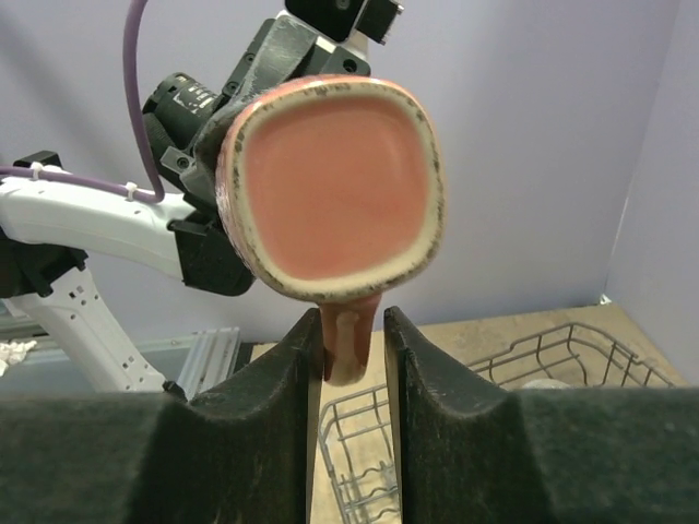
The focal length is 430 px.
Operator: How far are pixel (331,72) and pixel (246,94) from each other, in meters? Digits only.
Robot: 0.044
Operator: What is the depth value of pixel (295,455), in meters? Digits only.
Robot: 0.082
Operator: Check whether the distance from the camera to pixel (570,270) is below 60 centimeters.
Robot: no
